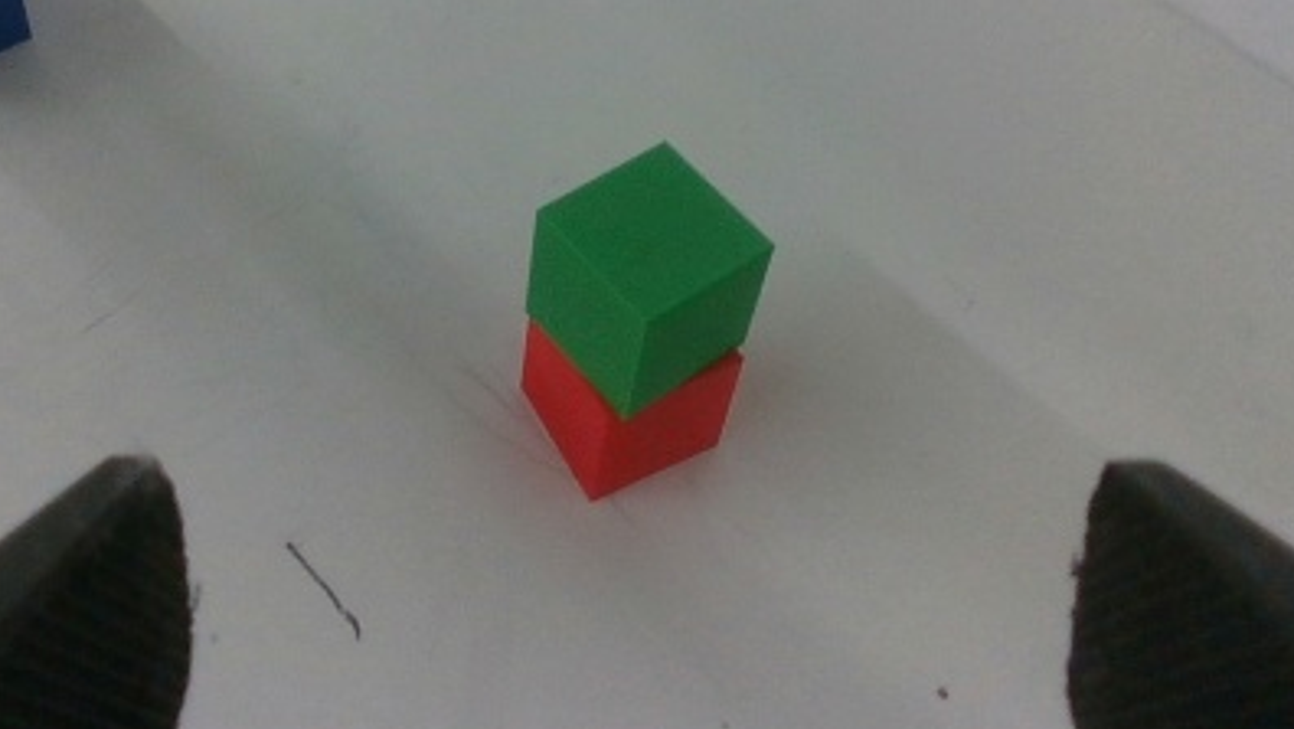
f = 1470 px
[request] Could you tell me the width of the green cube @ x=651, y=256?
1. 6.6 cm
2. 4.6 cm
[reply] 1. 6.6 cm
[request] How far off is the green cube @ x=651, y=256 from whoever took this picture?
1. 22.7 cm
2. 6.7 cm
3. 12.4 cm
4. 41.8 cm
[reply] 4. 41.8 cm
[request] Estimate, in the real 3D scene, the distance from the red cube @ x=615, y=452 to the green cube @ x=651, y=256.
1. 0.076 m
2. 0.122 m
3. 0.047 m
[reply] 1. 0.076 m
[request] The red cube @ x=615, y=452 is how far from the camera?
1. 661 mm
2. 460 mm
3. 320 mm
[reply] 2. 460 mm
